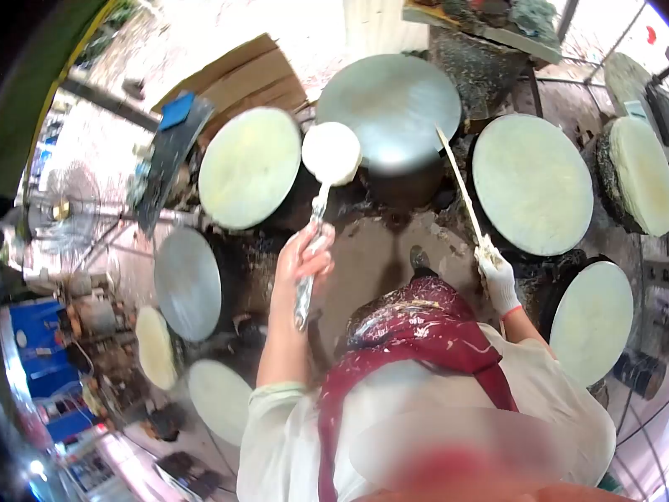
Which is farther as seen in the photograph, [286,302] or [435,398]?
[286,302]

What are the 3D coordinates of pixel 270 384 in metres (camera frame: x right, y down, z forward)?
(-0.107, 0.211, 0.364)

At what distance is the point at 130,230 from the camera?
1986 mm

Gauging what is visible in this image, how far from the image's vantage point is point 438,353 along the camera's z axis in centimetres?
26.7

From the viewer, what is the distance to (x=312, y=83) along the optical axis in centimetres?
158.9

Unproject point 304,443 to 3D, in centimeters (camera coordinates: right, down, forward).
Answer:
(-3.5, 18.8, 20.1)

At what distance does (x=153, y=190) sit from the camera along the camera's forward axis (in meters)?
0.808

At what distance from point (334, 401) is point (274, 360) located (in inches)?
5.77

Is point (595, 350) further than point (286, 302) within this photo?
Yes

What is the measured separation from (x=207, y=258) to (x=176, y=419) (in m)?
2.208

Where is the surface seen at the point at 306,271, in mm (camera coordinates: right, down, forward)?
(-37, 26, 333)

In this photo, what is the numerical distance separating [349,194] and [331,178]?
34.56 inches

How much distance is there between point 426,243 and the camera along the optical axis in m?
1.307

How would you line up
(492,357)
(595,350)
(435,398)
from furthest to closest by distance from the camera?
(595,350) → (492,357) → (435,398)

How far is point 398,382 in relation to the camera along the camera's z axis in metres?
0.239

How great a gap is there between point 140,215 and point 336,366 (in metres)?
1.049

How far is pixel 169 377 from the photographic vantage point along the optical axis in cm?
83.1

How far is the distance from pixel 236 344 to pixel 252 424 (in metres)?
0.642

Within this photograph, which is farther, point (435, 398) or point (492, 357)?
point (492, 357)

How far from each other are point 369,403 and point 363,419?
0.022m

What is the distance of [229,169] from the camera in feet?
2.373

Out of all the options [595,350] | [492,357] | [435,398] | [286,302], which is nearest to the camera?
[435,398]

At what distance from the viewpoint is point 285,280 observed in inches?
13.56
